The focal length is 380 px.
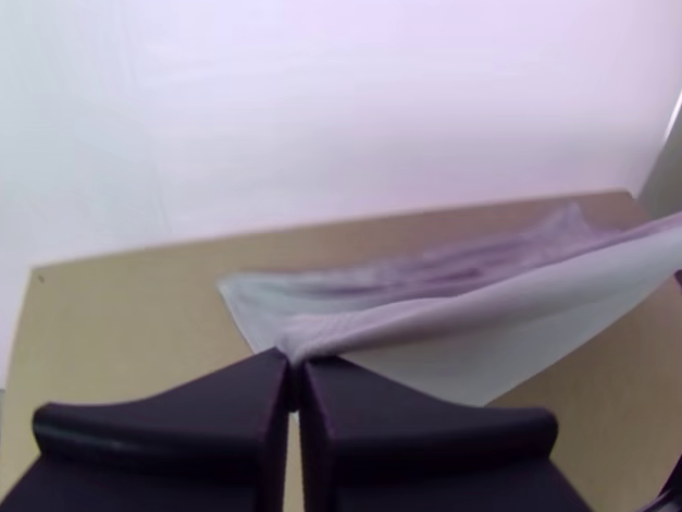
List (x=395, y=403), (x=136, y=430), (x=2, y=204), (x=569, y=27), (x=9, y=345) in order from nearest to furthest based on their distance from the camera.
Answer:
1. (x=136, y=430)
2. (x=395, y=403)
3. (x=2, y=204)
4. (x=569, y=27)
5. (x=9, y=345)

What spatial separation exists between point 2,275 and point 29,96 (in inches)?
11.77

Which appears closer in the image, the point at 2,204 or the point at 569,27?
the point at 2,204

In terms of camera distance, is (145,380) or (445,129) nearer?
(145,380)

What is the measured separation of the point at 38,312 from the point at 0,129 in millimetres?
232

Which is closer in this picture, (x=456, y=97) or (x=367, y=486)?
(x=367, y=486)

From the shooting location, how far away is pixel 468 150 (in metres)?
0.531

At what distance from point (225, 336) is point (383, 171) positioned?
29.8cm

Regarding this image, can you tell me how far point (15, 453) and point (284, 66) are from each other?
0.506 m

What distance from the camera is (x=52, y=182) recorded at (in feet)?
1.120

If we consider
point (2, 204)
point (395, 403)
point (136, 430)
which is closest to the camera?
point (136, 430)

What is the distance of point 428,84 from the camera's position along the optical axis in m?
0.431

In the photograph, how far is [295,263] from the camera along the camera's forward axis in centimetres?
45.8

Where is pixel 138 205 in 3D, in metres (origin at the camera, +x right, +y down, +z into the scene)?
(-0.247, -0.063, 0.412)

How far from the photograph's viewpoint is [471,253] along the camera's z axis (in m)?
0.501

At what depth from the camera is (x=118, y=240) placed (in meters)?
0.434

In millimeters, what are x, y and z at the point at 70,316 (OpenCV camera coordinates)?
(-319, 74, 359)

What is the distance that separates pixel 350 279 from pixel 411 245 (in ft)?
0.353

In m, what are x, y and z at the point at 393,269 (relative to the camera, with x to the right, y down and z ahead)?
(0.065, 0.017, 0.466)

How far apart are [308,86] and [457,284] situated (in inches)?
11.64

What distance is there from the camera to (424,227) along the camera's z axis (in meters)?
0.530

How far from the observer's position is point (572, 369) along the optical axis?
1.267ft

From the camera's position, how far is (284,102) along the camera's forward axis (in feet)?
1.279
